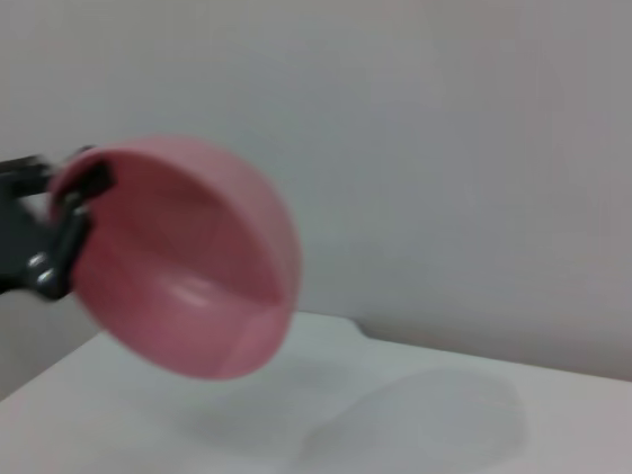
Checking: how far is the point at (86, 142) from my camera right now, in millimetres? 808 millimetres
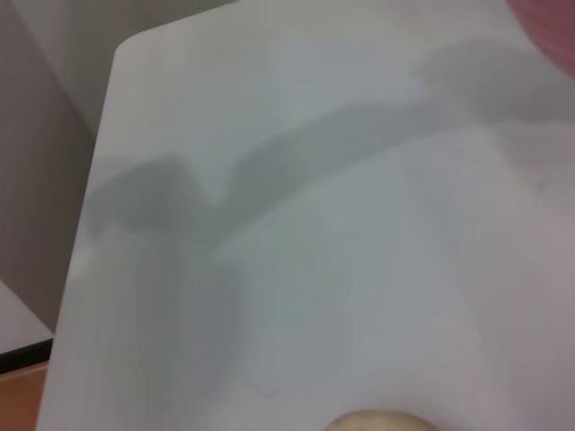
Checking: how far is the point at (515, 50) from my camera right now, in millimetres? 364 millimetres
